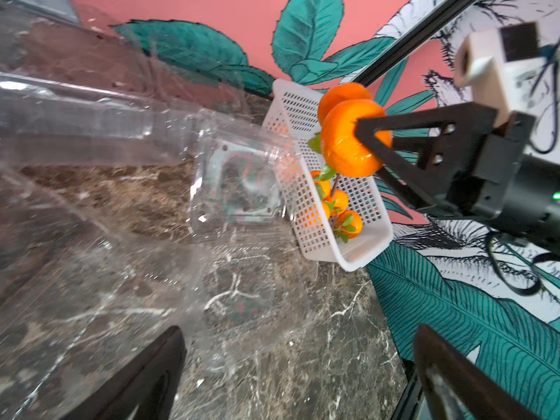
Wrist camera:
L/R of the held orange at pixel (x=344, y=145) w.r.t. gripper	right
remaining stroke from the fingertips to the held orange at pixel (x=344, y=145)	12.4cm
